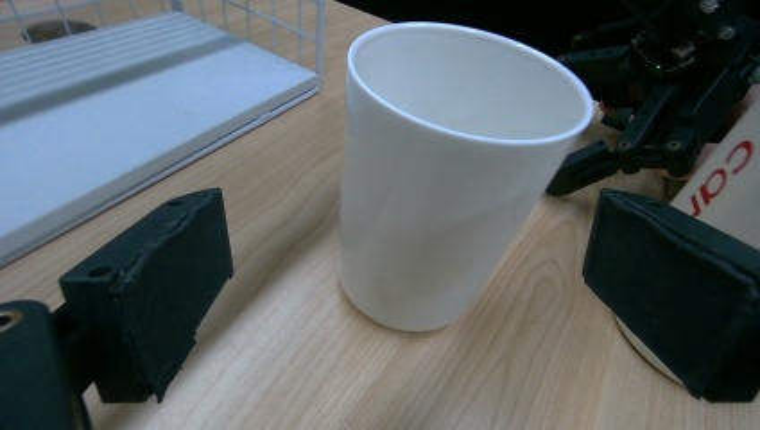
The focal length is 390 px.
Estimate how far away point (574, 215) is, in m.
0.236
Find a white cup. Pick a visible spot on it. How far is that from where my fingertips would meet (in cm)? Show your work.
Where the fingertips would meet: pixel (414, 222), depth ~ 11.2 cm
White cup: pixel (470, 111), depth ~ 15.2 cm
Ahead = object depth - fingertip depth = 15.2 - 11.2 = 4.0 cm
Right of the fingertips ~ 2.5 cm
Down from the fingertips ~ -4.2 cm
Distance = sqrt(ahead**2 + right**2 + down**2) = sqrt(4.0**2 + 2.5**2 + (-4.2)**2) = 6.3 cm
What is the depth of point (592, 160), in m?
0.220
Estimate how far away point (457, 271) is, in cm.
13.5
